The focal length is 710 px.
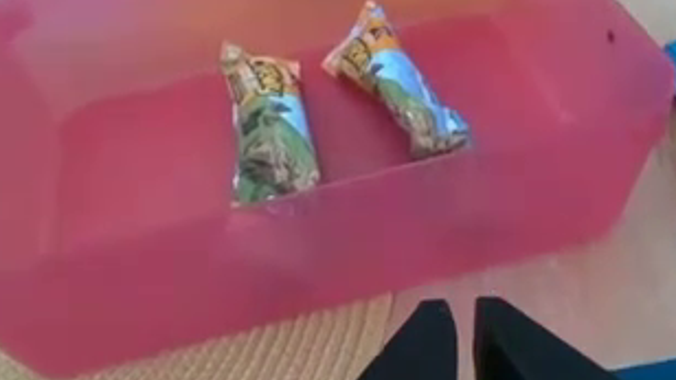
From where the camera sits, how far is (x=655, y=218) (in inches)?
10.57

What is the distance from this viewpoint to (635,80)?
0.794 feet

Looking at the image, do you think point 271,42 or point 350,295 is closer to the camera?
point 350,295

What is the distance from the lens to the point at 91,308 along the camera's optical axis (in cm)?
24.0

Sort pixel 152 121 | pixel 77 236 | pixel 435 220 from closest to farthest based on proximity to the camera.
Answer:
pixel 435 220, pixel 77 236, pixel 152 121

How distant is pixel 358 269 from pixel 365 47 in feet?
0.401

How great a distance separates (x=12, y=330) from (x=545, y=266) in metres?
0.188

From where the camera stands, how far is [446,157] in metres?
0.219

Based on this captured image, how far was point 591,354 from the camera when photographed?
9.24 inches

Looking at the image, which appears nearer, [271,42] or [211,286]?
[211,286]

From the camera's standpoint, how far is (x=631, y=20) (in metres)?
0.240

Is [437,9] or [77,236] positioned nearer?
[77,236]

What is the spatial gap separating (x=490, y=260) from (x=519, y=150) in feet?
0.190

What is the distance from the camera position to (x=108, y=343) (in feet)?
0.844

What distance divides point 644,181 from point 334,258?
0.135 meters

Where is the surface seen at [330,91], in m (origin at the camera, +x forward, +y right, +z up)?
(0.355, -0.003, 0.049)

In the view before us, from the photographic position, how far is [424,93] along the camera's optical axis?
30.1 cm

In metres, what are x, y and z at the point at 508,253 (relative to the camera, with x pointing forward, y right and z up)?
(0.265, 0.064, -0.024)

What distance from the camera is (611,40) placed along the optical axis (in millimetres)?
257

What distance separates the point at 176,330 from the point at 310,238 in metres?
0.065

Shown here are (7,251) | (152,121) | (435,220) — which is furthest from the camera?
(152,121)

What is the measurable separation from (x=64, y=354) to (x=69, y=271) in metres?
0.050

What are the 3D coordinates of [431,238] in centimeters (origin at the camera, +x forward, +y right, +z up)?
(24.8, 3.3, -1.7)
